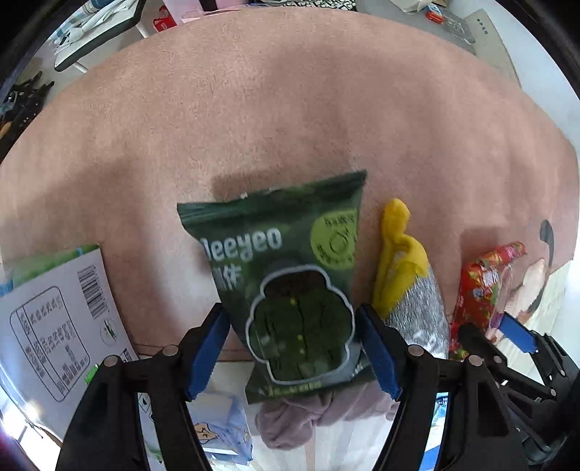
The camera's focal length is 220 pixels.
Between the spot at pixel x=409, y=336 and the spot at pixel x=285, y=217, the object deeper in the scene is the spot at pixel x=409, y=336.
The estimated depth of the spot at pixel x=186, y=111 from the camera is 7.7 cm.
As far as I can tell, the spot at pixel x=468, y=154 is 9.0 cm from the camera.
The depth of the spot at pixel x=339, y=278 is 8.6 cm.
Looking through the camera, the spot at pixel x=138, y=123 is about 7.5 cm away.
